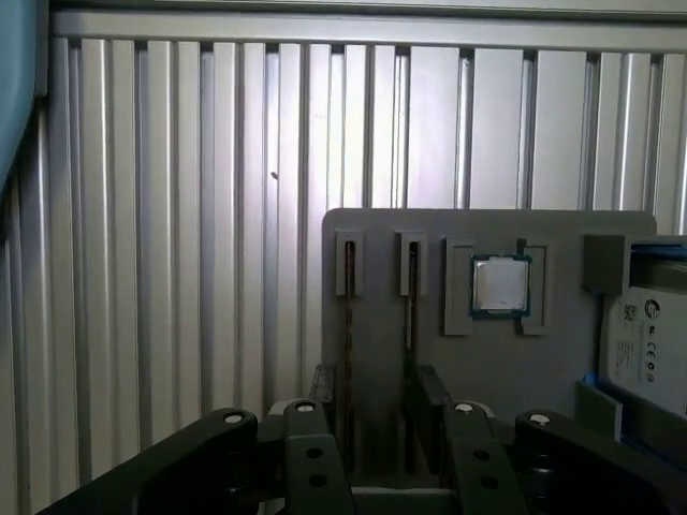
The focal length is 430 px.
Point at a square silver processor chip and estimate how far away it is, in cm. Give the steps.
Position in the image: (501, 276)
Edge pixels: (500, 256), (500, 314)
Apparent span = 314 - 256 = 58 px
True span ≈ 3.4 cm
Depth = focal length × true span / apparent span = 430 × 3.4 / 58 = 25.2 cm
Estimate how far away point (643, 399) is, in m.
0.222
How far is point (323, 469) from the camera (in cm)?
8.5
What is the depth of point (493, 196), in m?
0.263
